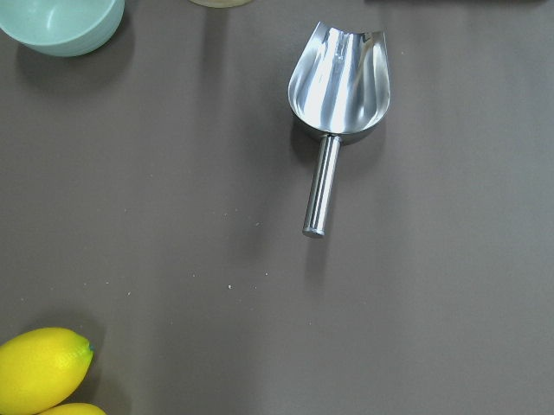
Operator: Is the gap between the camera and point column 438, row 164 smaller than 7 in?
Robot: no
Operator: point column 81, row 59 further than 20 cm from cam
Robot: yes
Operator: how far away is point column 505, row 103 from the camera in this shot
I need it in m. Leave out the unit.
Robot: 0.410
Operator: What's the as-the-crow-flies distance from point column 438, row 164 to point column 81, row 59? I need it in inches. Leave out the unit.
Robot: 15.8
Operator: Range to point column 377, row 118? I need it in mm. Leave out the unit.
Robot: 367
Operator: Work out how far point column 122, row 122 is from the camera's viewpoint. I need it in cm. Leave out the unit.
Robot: 42.6
